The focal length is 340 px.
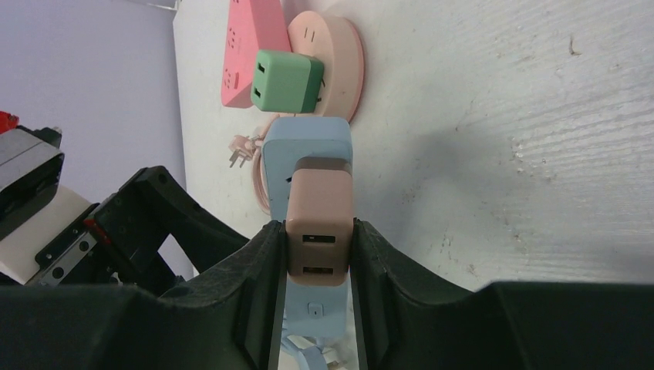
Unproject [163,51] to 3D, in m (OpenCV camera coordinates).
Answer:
(-0.387, -0.321, 0.800)

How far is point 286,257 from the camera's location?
135mm

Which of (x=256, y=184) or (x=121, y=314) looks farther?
(x=256, y=184)

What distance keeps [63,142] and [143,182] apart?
0.622 meters

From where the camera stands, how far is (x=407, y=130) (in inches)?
8.97

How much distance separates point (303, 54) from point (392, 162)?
0.382 ft

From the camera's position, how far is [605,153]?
0.140 meters

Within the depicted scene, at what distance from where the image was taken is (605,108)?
0.455ft

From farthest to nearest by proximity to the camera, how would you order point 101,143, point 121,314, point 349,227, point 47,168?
point 101,143 > point 47,168 > point 349,227 > point 121,314

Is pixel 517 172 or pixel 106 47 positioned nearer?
pixel 517 172

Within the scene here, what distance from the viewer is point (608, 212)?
13.9 cm

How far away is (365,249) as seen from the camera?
0.107 meters

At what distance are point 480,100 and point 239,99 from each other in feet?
0.803

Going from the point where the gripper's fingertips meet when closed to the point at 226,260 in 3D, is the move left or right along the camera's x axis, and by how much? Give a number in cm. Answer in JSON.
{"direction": "left", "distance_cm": 2.5}

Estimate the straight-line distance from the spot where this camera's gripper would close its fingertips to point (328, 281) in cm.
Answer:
2.5

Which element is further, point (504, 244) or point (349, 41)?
point (349, 41)

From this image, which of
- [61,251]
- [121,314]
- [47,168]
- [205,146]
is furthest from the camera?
[205,146]

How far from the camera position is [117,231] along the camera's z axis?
0.683 feet

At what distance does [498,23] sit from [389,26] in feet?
0.270

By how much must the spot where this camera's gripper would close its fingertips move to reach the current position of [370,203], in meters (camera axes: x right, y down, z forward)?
(0.039, -0.004, 0.113)

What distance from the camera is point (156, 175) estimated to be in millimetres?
232

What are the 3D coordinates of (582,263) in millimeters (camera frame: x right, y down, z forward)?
(116, 35, 148)

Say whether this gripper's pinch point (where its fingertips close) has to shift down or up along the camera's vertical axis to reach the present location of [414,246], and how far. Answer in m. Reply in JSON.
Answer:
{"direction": "down", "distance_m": 0.024}

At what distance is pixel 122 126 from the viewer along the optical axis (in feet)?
2.433

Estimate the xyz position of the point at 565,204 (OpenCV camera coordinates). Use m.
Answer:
(0.111, 0.009, 0.152)

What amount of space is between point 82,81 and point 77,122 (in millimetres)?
91

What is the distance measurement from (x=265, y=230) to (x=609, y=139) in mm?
146
